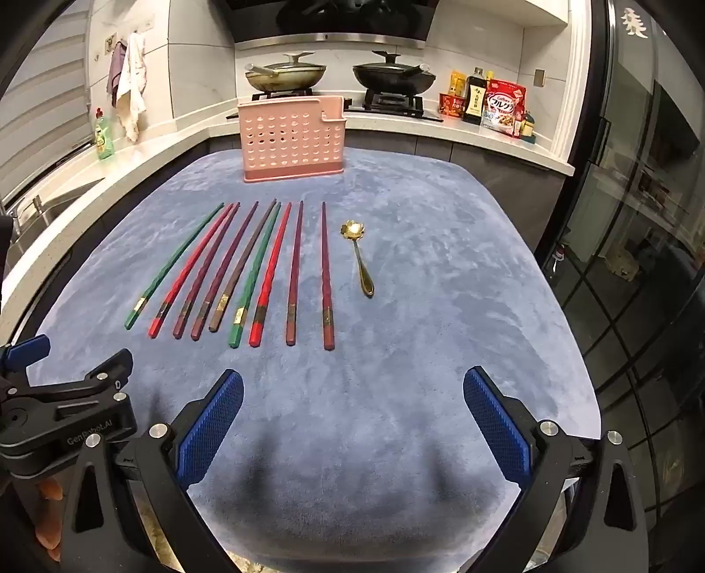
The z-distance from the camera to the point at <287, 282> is 26.3 centimeters.
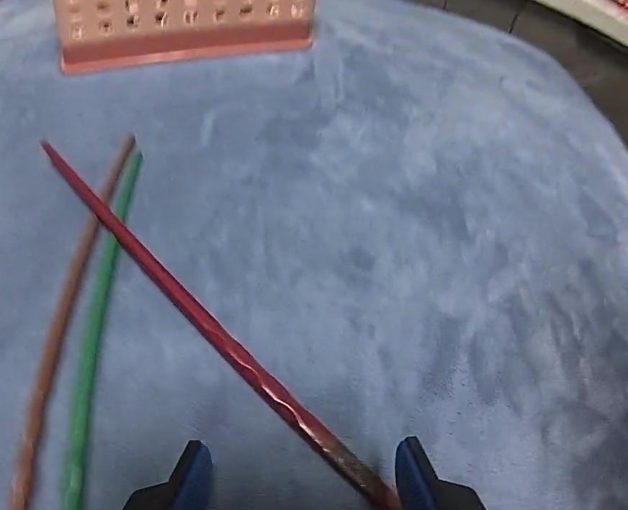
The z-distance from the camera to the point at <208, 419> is 14.0 centimeters.
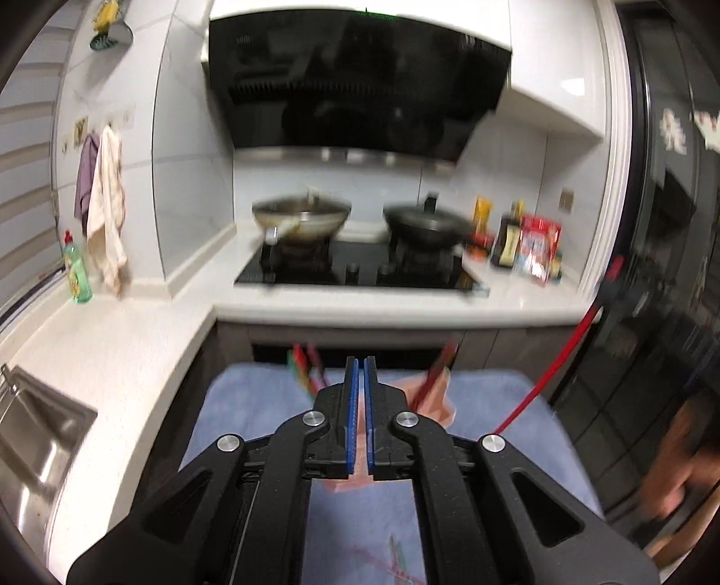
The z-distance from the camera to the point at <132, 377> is 36.2 centimeters.
